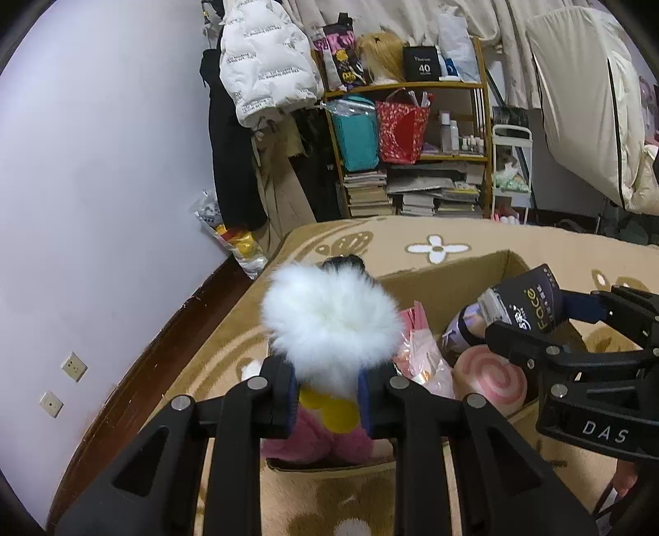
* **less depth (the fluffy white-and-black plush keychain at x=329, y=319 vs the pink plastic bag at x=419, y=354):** The fluffy white-and-black plush keychain
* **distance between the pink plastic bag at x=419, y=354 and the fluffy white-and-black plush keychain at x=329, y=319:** 14.1 cm
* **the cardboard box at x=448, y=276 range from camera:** 21.8 cm
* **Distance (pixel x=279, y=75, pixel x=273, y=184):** 49.5 cm
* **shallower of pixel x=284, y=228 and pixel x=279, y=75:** Pixel x=279, y=75
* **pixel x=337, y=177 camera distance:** 111.4 cm
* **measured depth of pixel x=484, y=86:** 64.5 cm
